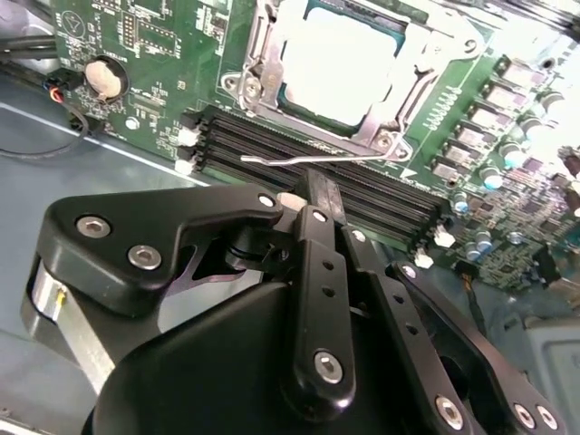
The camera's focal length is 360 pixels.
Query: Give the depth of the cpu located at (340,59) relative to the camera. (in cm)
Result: Maybe 15.5 cm.
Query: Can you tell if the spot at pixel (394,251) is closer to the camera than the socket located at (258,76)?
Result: No
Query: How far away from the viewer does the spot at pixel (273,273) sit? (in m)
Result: About 0.116 m.
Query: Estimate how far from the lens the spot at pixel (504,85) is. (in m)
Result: About 0.152 m from the camera.
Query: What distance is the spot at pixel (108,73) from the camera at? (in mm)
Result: It's 188 mm away.
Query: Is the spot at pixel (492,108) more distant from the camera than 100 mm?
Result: Yes
